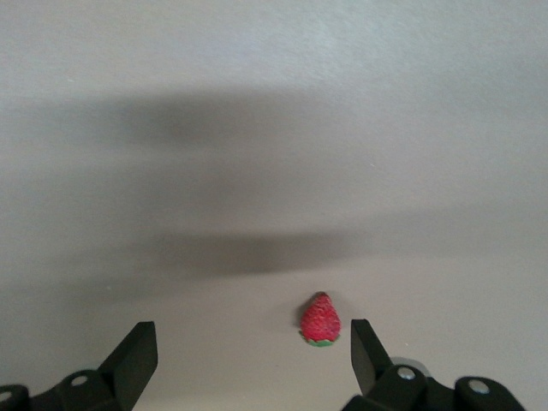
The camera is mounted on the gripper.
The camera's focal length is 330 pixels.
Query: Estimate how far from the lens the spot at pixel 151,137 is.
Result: It's about 21.2 cm away.
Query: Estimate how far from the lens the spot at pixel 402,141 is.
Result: It's about 21.8 cm away.
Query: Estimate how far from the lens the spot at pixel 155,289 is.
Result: It's about 25.4 cm away.
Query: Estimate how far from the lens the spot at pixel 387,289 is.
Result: It's about 26.0 cm away.
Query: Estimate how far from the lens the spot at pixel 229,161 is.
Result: It's about 22.0 cm away.
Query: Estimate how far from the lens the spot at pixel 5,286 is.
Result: It's about 25.0 cm away.
